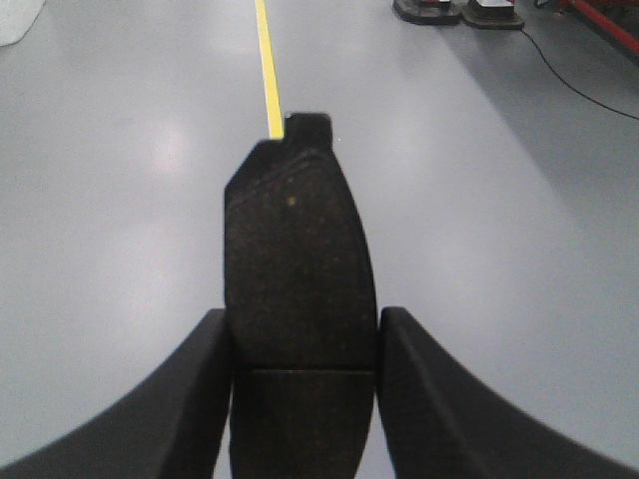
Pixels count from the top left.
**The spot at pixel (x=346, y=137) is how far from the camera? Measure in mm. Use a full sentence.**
Relative to the camera, the spot at pixel (x=346, y=137) sits at a depth of 1978 millimeters.

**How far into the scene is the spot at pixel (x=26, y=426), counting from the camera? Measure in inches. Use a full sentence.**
In camera coordinates, the spot at pixel (x=26, y=426) has a depth of 41.9 inches.

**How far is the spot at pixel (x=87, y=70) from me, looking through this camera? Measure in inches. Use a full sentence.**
The range from the camera to the spot at pixel (x=87, y=70) is 87.9 inches.

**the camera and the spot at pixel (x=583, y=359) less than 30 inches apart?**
No

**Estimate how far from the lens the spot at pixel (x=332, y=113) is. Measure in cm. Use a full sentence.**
The distance from the camera to the spot at pixel (x=332, y=113) is 203.1 centimeters.

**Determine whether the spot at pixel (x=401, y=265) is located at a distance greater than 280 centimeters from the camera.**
No

